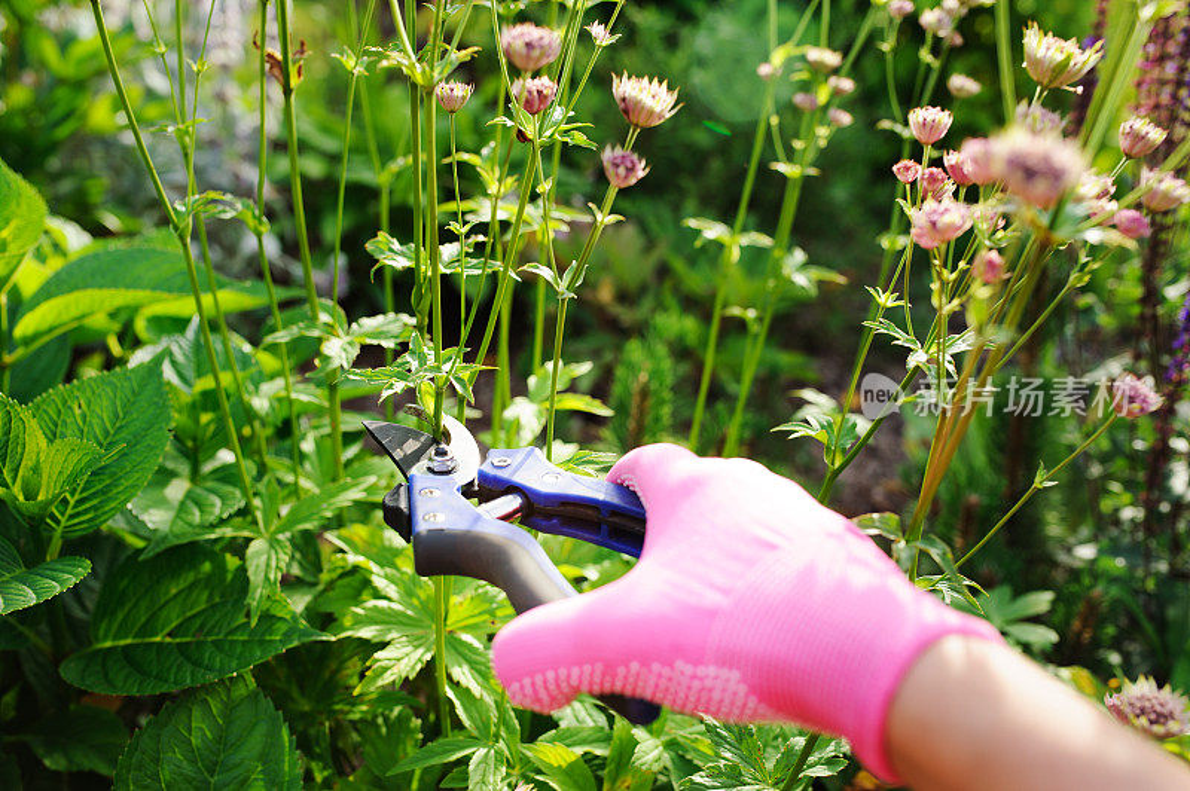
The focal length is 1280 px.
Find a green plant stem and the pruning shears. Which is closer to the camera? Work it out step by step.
Green plant stem: at (1039, 488), depth ≈ 55.8 cm
Pruning shears: at (494, 512), depth ≈ 47.8 cm
Depths: 47.8 < 55.8
Closer to the camera: pruning shears
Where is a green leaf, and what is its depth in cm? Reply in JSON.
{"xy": [177, 626], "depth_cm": 63.5}
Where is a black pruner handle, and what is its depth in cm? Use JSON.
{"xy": [491, 561], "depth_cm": 44.7}
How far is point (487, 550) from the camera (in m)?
0.449
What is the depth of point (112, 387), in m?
0.645
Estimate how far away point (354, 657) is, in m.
0.657
